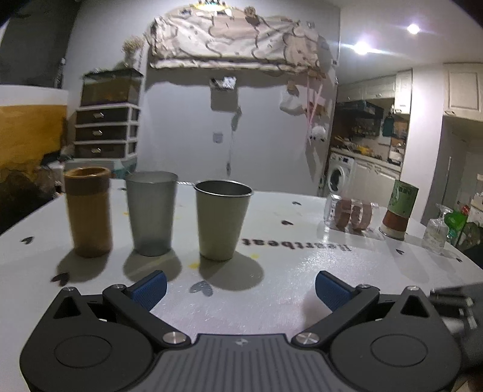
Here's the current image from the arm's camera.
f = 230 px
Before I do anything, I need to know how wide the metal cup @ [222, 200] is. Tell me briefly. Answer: Close to 2.5 inches.
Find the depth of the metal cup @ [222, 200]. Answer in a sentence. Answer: The camera is 11.0 inches from the metal cup @ [222, 200].
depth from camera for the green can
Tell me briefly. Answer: Somewhere near 18.0 inches.
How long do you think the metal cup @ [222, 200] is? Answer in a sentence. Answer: I'd guess 4.8 inches.
